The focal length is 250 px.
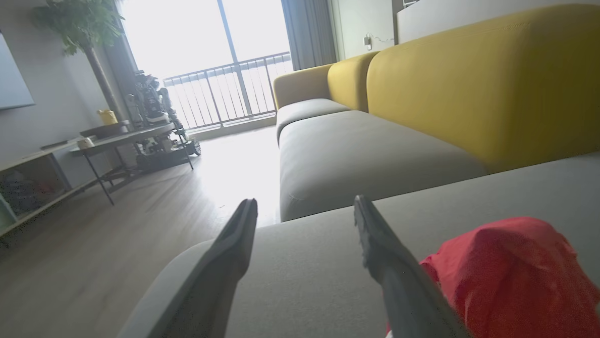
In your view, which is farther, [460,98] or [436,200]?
[460,98]

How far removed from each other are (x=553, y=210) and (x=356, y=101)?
1453 millimetres

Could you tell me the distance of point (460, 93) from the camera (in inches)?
28.29

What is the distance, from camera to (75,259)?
1.246 m

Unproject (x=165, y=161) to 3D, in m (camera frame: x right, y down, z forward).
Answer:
(-1.398, -0.078, 2.559)

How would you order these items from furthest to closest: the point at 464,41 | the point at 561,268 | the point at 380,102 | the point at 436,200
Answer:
the point at 380,102 → the point at 464,41 → the point at 436,200 → the point at 561,268

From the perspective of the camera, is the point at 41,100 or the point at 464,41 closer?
the point at 464,41

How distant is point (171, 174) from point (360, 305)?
7.893 feet

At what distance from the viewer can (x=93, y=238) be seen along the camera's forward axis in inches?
56.18

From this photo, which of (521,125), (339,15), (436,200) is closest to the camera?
(436,200)

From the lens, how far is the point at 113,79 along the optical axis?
9.620 ft

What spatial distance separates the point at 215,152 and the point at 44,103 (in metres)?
1.520

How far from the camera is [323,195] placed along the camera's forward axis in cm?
65.0

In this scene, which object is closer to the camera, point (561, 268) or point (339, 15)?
point (561, 268)

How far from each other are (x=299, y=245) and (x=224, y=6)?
11.964 feet

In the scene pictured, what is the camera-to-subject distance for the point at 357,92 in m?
1.646

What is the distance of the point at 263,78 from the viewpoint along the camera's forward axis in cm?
346.8

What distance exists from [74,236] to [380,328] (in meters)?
1.961

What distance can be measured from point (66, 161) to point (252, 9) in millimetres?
2676

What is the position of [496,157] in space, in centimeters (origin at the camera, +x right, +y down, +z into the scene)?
(52.9, -3.1, 64.5)

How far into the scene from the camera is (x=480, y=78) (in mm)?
635

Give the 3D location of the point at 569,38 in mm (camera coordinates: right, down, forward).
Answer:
(596, -289, 495)

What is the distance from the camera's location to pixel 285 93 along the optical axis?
2.642 m
